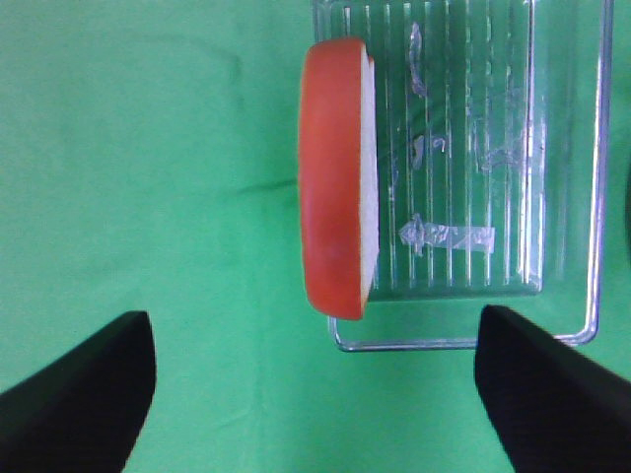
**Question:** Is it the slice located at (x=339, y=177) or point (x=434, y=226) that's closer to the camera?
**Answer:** slice located at (x=339, y=177)

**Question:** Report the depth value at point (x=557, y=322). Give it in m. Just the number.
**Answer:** 0.298

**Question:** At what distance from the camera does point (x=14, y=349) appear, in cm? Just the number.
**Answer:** 31.5

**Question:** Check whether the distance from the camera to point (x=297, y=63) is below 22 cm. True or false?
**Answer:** False

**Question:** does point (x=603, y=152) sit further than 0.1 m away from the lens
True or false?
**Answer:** True

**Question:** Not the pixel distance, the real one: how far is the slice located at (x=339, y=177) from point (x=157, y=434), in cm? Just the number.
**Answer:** 25.9

